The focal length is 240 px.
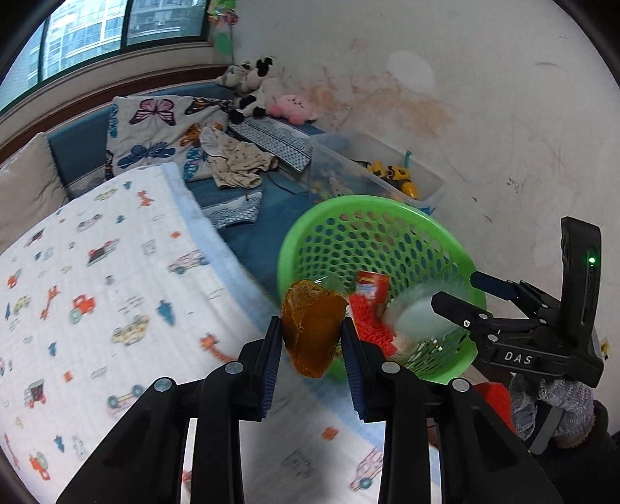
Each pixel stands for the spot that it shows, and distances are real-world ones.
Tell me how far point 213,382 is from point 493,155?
0.90 meters

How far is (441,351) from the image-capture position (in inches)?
9.89

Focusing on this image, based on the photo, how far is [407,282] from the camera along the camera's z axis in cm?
40.3

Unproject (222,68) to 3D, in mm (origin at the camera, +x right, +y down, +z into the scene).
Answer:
(-542, -1228, 1044)

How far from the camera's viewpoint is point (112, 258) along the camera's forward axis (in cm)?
22.7

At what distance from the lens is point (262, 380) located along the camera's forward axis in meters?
0.07

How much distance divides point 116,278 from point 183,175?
75.7 cm

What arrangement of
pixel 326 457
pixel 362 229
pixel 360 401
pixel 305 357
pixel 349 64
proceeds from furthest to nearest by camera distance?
1. pixel 349 64
2. pixel 362 229
3. pixel 326 457
4. pixel 305 357
5. pixel 360 401

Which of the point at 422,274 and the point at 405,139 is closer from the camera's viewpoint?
the point at 422,274

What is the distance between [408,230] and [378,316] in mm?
147

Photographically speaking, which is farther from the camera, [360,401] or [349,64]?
[349,64]

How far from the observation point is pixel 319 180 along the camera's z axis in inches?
31.15

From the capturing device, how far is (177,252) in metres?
0.26

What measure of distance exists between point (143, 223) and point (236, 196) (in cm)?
58.0

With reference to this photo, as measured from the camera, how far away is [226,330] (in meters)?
0.21

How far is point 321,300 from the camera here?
11.6 centimetres

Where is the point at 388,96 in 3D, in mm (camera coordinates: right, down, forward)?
(301, -635, 707)

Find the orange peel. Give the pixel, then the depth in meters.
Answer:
(312, 328), 0.112 meters

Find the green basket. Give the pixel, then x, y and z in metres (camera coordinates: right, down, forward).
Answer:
[372, 206], at (0.093, -0.085, 0.334)
